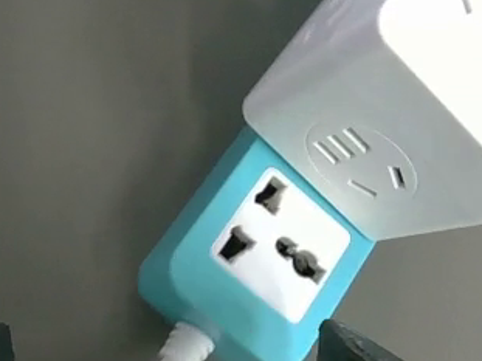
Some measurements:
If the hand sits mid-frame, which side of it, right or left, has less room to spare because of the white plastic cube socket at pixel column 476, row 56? right
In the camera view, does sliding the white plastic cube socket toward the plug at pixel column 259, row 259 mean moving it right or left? left
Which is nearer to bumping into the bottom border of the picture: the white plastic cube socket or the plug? the plug
